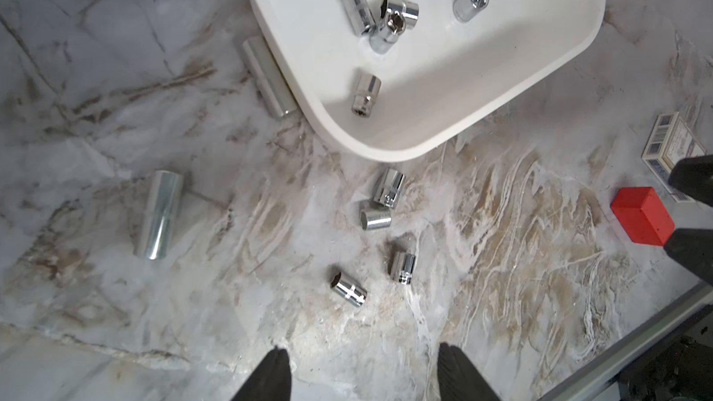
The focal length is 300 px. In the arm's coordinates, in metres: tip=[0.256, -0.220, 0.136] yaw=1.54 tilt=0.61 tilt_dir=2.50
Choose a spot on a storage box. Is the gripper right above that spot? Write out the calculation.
Storage box: pixel (674, 144)
Where the gripper would land: (300, 274)
Gap right in the image ≈ 0.410 m
Gap up in the image ≈ 0.107 m
Image right, in the arm's axes = (cos(yaw), sin(yaw)) = (cos(1.54), sin(1.54)) = (0.031, 1.000)
Image up, in the arm's axes = (-sin(yaw), cos(yaw)) = (-1.000, 0.031)
Move = gap right × image right + gap up × image up = 0.410 × (0.031, 1.000) + 0.107 × (-1.000, 0.031) = (-0.094, 0.413) m
Goal = tip + move = (0.256, -0.220) + (-0.094, 0.413) = (0.162, 0.193) m
Distance to move = √((-0.094)² + 0.413²) = 0.424 m
Lined up (within 0.02 m)? 0.424 ≥ 0.02, so no
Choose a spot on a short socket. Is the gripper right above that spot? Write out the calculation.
Short socket: pixel (473, 1)
Where the gripper would land: (300, 274)
Gap right in the image ≈ 0.128 m
Gap up in the image ≈ 0.193 m
Image right, in the arm's axes = (cos(yaw), sin(yaw)) = (cos(1.54), sin(1.54)) = (0.031, 1.000)
Image up, in the arm's axes = (-sin(yaw), cos(yaw)) = (-1.000, 0.031)
Move = gap right × image right + gap up × image up = 0.128 × (0.031, 1.000) + 0.193 × (-1.000, 0.031) = (-0.189, 0.134) m
Goal = tip + move = (0.256, -0.220) + (-0.189, 0.134) = (0.067, -0.086) m
Distance to move = √((-0.189)² + 0.134²) = 0.232 m
Lined up (within 0.02 m)? 0.232 ≥ 0.02, so no
